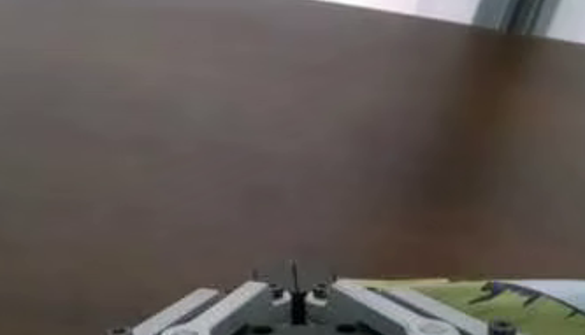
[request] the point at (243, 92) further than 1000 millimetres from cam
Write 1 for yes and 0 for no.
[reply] 0
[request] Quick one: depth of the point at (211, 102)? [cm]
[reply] 38.4 centimetres
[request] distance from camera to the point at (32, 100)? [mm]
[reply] 352 millimetres
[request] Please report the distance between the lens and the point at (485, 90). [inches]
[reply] 18.1 inches
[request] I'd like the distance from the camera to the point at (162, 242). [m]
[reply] 0.278 metres
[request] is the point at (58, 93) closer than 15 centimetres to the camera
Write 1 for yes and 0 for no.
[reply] 0
